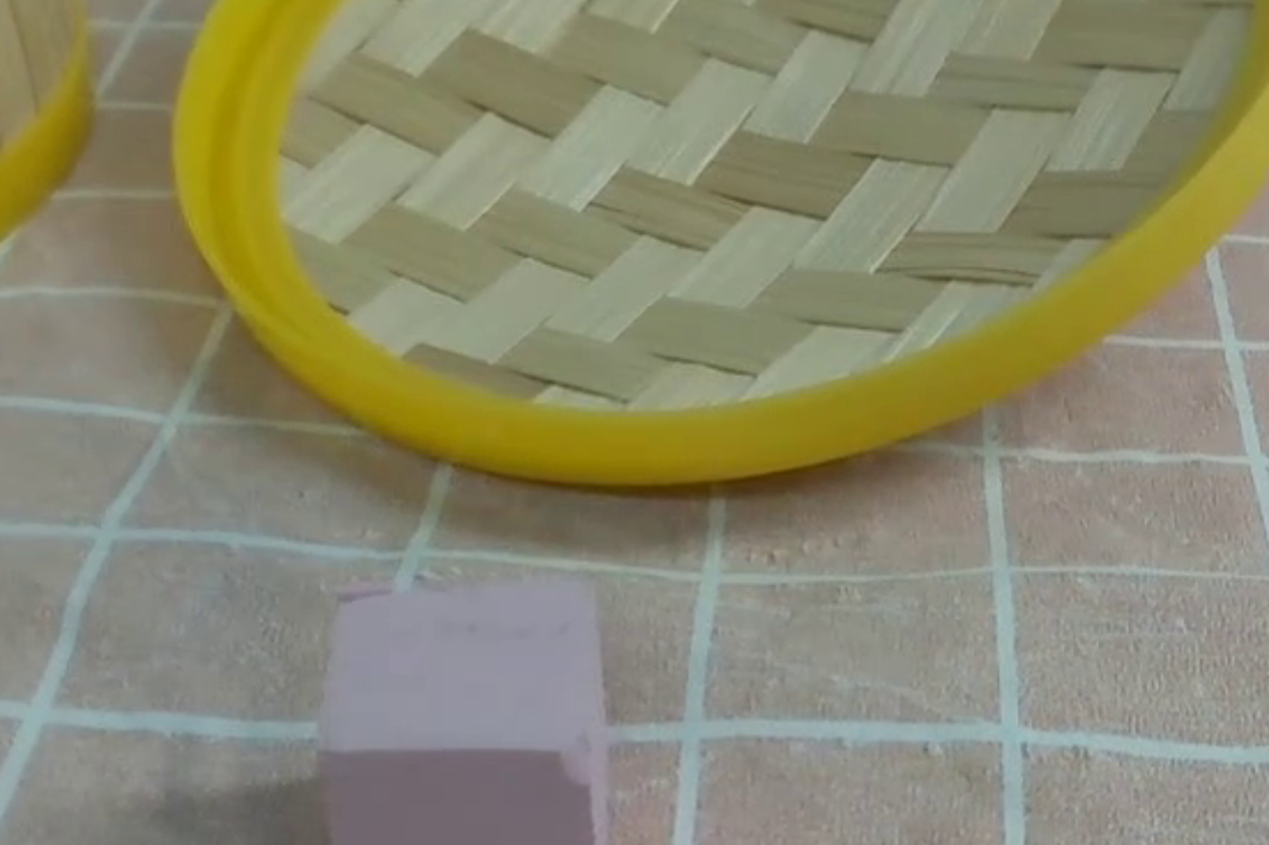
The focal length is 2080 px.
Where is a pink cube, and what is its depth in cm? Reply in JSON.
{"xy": [464, 742], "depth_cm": 26.3}
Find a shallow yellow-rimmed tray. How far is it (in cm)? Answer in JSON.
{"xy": [698, 160], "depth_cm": 42.0}
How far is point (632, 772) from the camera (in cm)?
31.1
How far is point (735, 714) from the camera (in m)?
0.321
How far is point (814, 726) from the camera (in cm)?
31.9
